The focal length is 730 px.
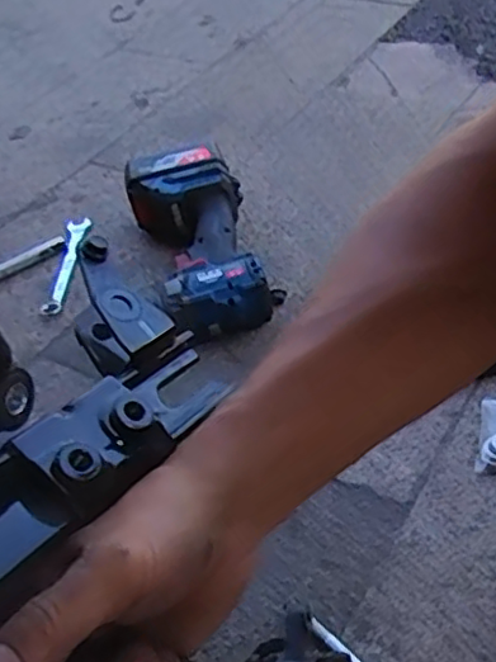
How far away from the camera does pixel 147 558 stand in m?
0.262

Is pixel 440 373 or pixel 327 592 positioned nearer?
pixel 440 373

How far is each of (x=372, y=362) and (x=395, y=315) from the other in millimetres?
23

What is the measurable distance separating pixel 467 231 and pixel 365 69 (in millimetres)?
854

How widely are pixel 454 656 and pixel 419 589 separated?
0.053 metres

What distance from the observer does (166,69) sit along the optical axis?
1.180 meters

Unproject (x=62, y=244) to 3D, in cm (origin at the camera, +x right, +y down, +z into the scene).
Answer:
(-20.5, -9.6, 86.1)

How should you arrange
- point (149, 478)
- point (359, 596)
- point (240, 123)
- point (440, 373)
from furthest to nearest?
point (240, 123) → point (359, 596) → point (440, 373) → point (149, 478)

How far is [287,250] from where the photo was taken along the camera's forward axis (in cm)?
80.6

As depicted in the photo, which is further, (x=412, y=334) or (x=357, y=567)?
(x=357, y=567)

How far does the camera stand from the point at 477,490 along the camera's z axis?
54.9 centimetres

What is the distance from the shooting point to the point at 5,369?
31.2cm

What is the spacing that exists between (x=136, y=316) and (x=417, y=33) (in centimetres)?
96.5

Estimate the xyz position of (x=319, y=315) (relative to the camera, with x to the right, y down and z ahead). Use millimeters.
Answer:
(33, -7, 327)

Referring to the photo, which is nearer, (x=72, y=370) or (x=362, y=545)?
(x=362, y=545)

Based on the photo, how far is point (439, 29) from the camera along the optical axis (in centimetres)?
113.8

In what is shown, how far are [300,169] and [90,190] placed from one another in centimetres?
26.3

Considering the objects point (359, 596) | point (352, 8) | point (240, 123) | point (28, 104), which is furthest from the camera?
point (352, 8)

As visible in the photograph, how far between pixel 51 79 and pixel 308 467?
3.354ft

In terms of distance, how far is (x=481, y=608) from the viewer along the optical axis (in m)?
0.482

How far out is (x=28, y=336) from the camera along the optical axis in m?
0.767

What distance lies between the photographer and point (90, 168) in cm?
98.7

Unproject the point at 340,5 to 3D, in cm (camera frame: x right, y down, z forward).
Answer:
(16.4, -55.4, 127.7)
